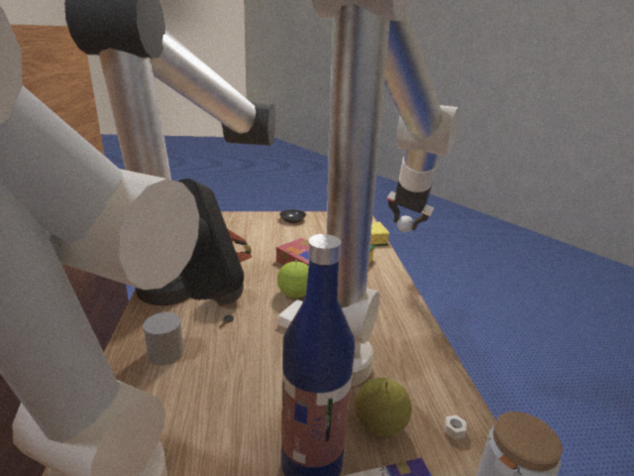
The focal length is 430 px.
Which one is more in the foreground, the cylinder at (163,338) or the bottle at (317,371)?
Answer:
the bottle
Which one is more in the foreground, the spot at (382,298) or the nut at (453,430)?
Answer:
the nut at (453,430)
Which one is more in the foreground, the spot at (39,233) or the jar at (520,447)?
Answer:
the spot at (39,233)
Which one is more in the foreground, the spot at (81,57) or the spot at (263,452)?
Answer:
the spot at (263,452)
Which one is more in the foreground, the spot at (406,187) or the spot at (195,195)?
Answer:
the spot at (195,195)
